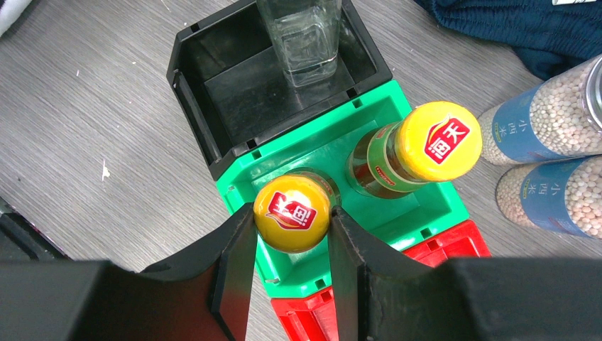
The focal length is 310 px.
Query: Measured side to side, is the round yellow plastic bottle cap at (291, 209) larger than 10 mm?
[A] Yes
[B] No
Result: [A]
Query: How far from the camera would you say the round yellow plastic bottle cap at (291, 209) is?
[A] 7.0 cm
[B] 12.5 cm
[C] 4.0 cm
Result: [B]
